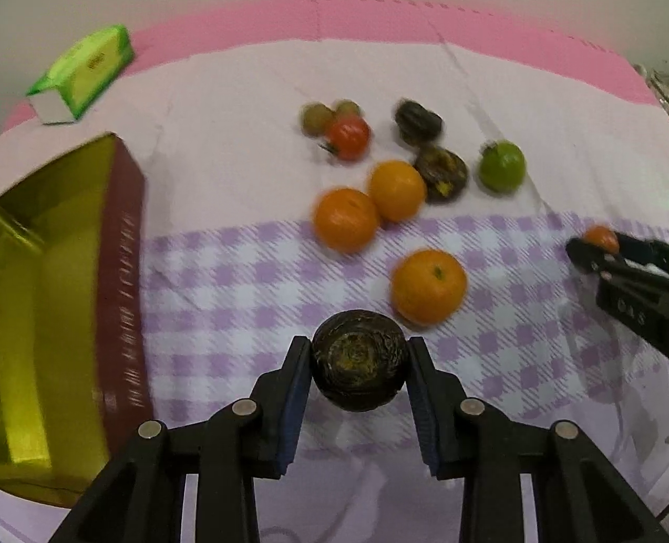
what is distance between the spot at (172,96) and the spot at (89,318)
(A) 0.44 meters
(B) 0.24 meters
Answer: B
How far is the spot at (253,357) from where the picture was taken?
(A) 0.17 meters
(B) 0.26 meters
(C) 0.10 meters
Answer: A
Which one is farther, camera-wise: the spot at (460,233) or the spot at (202,343)?
(A) the spot at (202,343)
(B) the spot at (460,233)
Answer: B
If you stretched a string from the spot at (202,343) straight to the spot at (247,347), how long would it be?
(A) 0.13 meters
(B) 0.06 meters
(C) 0.01 meters
(D) 0.03 meters
Answer: D
